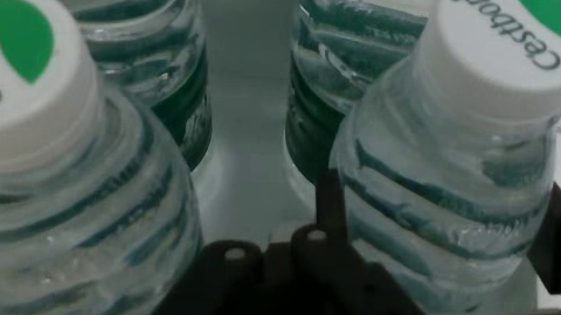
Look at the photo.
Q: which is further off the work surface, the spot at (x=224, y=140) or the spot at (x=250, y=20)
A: spot at (x=250, y=20)
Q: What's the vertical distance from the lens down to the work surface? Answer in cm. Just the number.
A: 29.1
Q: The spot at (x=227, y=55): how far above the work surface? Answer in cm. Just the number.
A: 2.0
